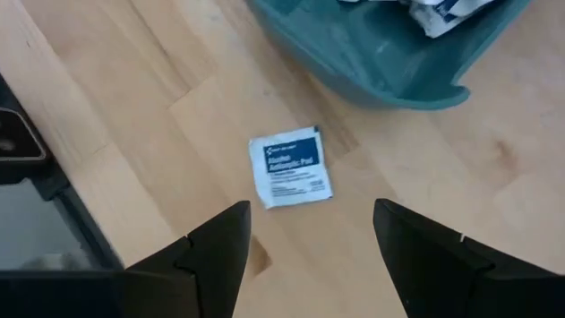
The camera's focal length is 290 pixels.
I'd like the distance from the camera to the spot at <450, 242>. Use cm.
around 7 centimeters
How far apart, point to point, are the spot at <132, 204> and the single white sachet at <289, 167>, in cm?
around 11 centimeters
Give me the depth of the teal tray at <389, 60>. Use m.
around 0.19 meters
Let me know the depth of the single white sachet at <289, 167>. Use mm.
around 187 millimeters
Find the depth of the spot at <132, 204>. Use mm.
around 195 millimeters
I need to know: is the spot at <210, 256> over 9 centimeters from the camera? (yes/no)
no
